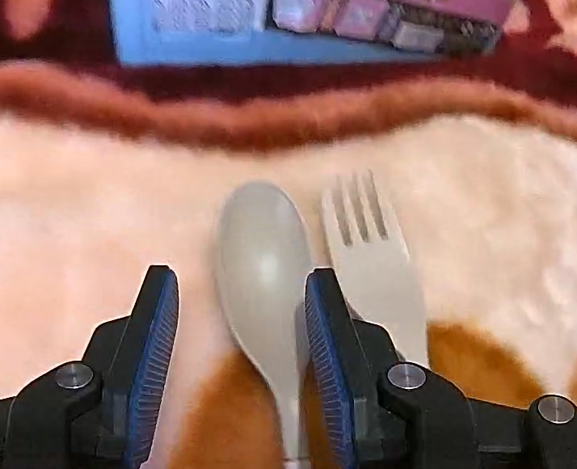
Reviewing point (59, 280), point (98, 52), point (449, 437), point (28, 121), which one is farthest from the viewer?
point (98, 52)

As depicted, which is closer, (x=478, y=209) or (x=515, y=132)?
(x=478, y=209)

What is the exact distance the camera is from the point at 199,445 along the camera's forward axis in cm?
12.0

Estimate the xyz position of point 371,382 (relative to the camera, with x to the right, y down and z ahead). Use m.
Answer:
(0.015, 0.026, 0.085)

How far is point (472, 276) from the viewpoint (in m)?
0.16

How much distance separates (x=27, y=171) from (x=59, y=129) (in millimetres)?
20

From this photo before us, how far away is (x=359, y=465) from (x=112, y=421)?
0.127 feet

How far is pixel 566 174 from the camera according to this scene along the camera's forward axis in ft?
0.62

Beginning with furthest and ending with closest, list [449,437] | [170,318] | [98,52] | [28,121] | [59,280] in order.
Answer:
1. [98,52]
2. [28,121]
3. [59,280]
4. [170,318]
5. [449,437]

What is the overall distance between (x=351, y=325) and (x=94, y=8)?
0.589 ft

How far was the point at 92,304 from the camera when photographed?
0.431 ft

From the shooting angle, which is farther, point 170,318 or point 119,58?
point 119,58

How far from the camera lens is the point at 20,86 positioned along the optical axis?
16.2cm

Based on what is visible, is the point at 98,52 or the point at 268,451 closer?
the point at 268,451

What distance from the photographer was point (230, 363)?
13.2cm

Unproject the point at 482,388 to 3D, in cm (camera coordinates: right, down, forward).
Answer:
(5.9, 4.8, 14.0)

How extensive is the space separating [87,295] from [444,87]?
0.16m

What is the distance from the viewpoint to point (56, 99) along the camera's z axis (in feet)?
0.53

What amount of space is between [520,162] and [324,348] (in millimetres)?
134

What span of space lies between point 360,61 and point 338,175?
0.213ft

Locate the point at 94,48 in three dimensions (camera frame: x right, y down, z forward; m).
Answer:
(-0.079, -0.075, 0.184)

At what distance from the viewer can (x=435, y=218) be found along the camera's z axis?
0.17 meters

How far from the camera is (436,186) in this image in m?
0.17
